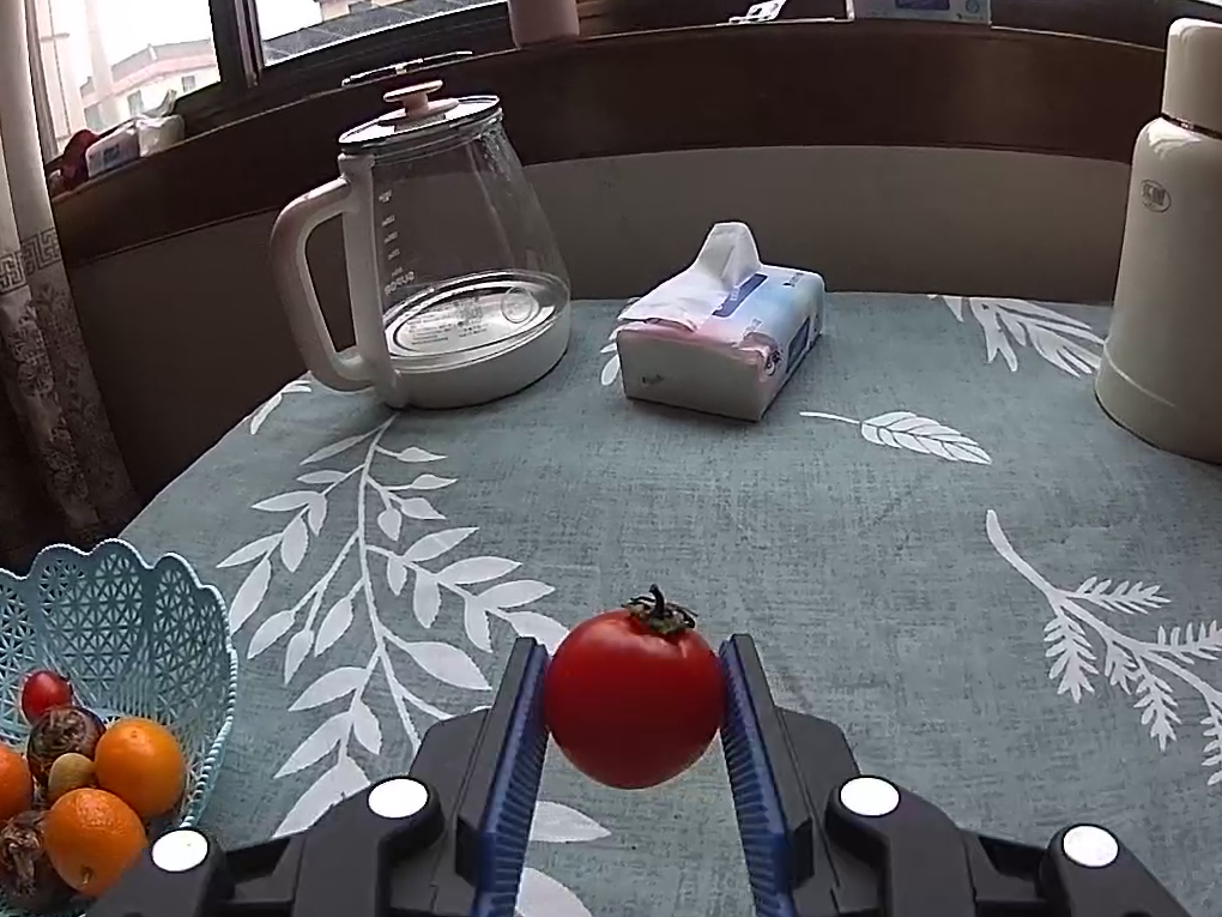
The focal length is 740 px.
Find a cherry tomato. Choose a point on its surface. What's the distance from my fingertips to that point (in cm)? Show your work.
Where the fingertips would meet: at (640, 673), depth ~ 12.9 cm
Cherry tomato: at (636, 687), depth ~ 10.8 cm
Forward = object depth - fingertip depth = 10.8 - 12.9 = -2.1 cm
Right of the fingertips ~ -0.1 cm
Down from the fingertips ~ -0.4 cm
Straight-line distance = sqrt(forward**2 + right**2 + down**2) = sqrt((-2.1)**2 + (-0.1)**2 + (-0.4)**2) = 2.1 cm
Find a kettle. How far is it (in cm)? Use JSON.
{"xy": [457, 276], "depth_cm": 47.1}
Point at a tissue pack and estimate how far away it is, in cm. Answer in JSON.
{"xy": [715, 341], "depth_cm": 40.5}
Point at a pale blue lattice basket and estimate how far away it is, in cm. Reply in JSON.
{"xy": [137, 633], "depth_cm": 27.8}
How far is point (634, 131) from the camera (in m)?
0.63
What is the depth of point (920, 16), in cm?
51.3
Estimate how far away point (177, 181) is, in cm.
72.3
